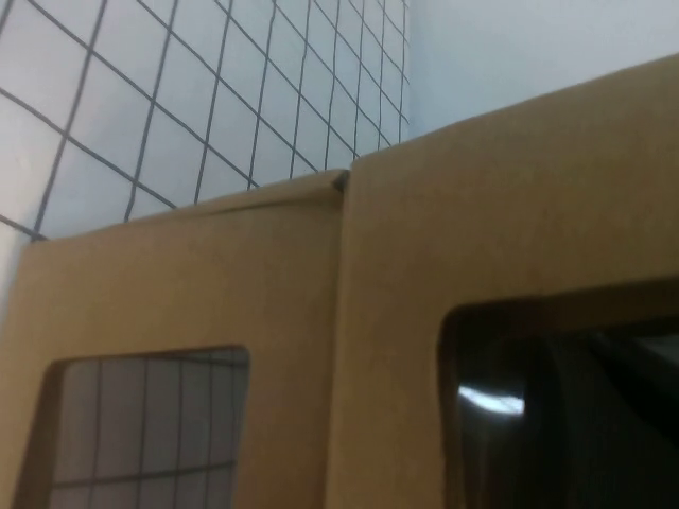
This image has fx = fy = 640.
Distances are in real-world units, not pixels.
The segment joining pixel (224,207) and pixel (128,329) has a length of 46 millimeters.
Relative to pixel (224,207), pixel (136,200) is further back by 103 millimeters.
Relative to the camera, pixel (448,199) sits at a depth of 155 millimeters.
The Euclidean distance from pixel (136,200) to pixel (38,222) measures 53 millimeters.
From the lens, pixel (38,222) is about 252 millimeters away.
